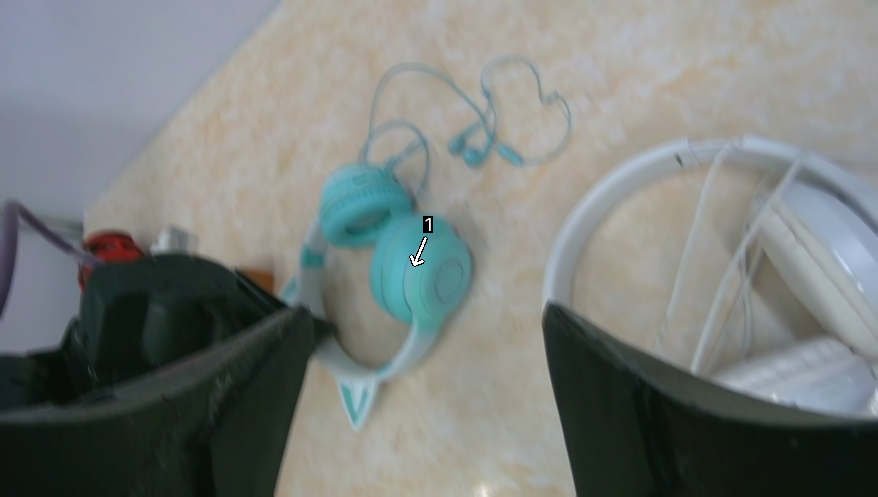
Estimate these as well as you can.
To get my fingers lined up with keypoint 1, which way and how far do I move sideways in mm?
14mm to the left.
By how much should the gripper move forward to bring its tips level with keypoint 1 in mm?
Around 123mm.
